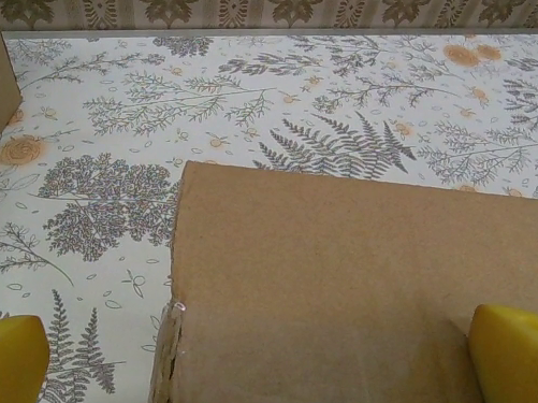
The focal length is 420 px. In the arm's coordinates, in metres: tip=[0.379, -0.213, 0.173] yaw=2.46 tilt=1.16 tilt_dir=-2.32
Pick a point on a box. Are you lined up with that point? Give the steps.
Box: pixel (326, 291)
Going straight down, the gripper lands at: (254, 332)
Offset right in the picture ~ 0.016 m
Offset up in the picture ~ 0.008 m
Picture right, in the arm's axes = (cos(yaw), sin(yaw)) = (cos(2.46), sin(2.46)) = (-0.777, 0.630)
Picture up, in the arm's axes = (-sin(yaw), cos(yaw)) = (-0.630, -0.777)
Move = offset right * picture right + offset up * picture up = 0.016 * (-0.777, 0.630) + 0.008 * (-0.630, -0.777) = (-0.017, 0.004) m
Target = tip + move = (0.379, -0.213) + (-0.017, 0.004) = (0.362, -0.209) m
Length of the move = sqrt((-0.017)**2 + 0.004**2) = 0.017 m
Lined up (within 0.02 m)? 0.017 < 0.02, so yes
